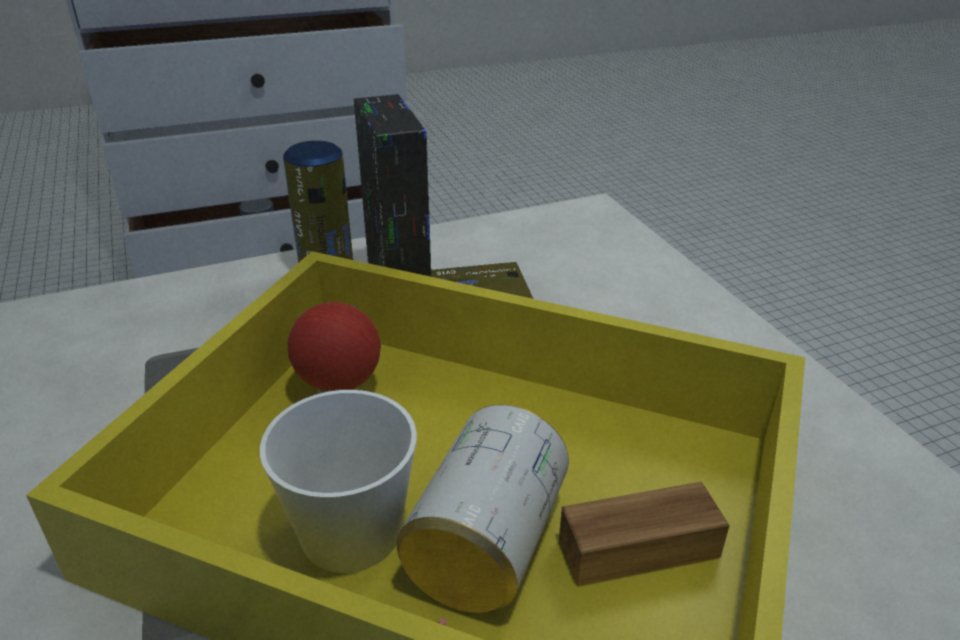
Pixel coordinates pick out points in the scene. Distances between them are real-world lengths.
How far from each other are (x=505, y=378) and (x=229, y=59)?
3.781ft

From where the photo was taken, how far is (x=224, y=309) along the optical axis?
0.727 metres

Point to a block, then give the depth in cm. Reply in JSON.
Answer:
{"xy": [641, 532], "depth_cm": 46.7}

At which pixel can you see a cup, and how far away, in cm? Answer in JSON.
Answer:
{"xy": [337, 461], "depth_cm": 51.6}

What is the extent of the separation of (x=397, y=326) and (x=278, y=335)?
0.099m

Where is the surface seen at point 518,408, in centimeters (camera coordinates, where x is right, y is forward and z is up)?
(2.5, 49.6, -5.6)

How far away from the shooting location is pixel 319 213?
707mm

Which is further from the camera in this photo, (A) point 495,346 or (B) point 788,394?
(A) point 495,346

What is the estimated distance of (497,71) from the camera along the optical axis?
3.547 m

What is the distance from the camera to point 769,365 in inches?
21.53

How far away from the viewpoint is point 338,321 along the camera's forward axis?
0.569m

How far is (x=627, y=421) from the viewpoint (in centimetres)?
59.7

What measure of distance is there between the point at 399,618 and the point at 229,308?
434 mm

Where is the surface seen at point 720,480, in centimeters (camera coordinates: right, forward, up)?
(16.9, 54.7, -11.3)

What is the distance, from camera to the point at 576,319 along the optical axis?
0.587m

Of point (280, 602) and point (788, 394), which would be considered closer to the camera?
point (280, 602)

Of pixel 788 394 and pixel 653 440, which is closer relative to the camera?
pixel 788 394

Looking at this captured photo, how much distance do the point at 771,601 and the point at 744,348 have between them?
214 mm

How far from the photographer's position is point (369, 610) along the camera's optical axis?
1.235 ft
